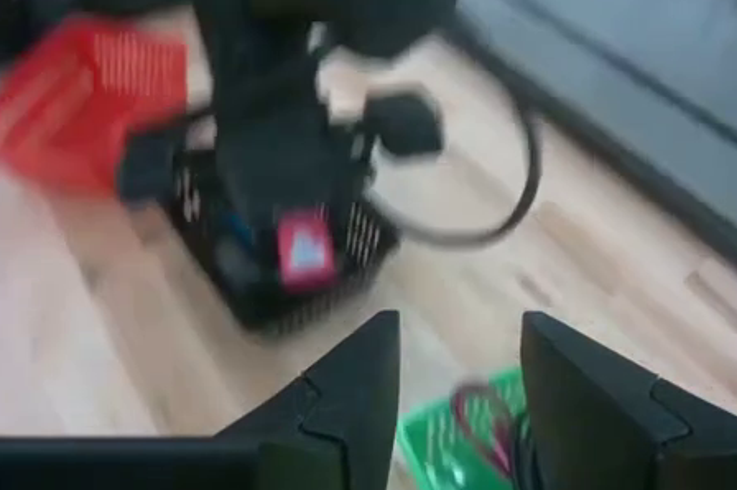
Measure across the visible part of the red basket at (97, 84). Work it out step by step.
True size ≈ 15.3 cm
Edge pixels: (22, 175), (142, 34)
Apparent size = √((142 - 22)² + (175 - 34)²) = 185 px
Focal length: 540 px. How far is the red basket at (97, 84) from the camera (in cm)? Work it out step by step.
Depth = focal length × true size / apparent size = 540 × 15.3 / 185 = 44.7 cm
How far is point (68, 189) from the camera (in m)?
0.42
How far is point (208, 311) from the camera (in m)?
0.37
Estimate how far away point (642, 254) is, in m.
0.42
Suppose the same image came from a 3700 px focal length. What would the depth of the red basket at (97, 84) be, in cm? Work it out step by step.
Depth = focal length × true size / apparent size = 3700 × 15.3 / 185 = 306.0 cm
